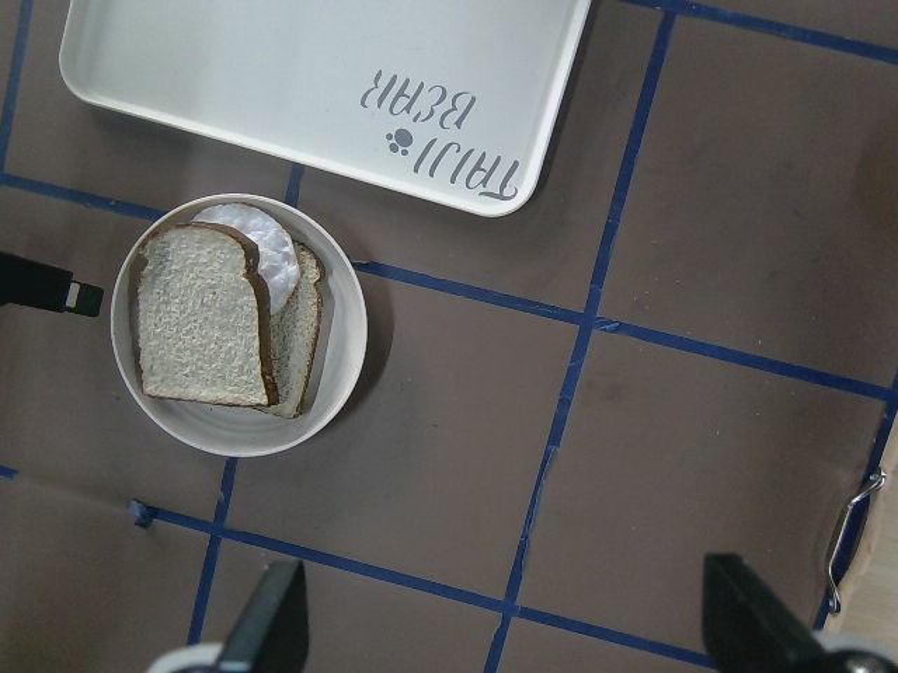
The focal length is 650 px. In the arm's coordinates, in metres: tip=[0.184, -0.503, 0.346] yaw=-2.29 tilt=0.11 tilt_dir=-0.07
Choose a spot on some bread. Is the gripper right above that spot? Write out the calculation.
Bread: at (204, 323)
Where the gripper would land: (498, 398)
Offset right in the picture ~ -0.214 m
Offset up in the picture ~ 0.064 m
Picture right, in the arm's axes = (cos(yaw), sin(yaw)) = (cos(-2.29), sin(-2.29)) = (-0.659, -0.752)
Picture up, in the arm's axes = (-sin(yaw), cos(yaw)) = (0.752, -0.659)
Move = offset right * picture right + offset up * picture up = -0.214 * (-0.659, -0.752) + 0.064 * (0.752, -0.659) = (0.189, 0.119) m
New position = tip + move = (0.184, -0.503) + (0.189, 0.119) = (0.373, -0.384) m
Distance to move = sqrt(0.189**2 + 0.119**2) = 0.223 m
Lined up (within 0.02 m)? 0.223 >= 0.02, so no
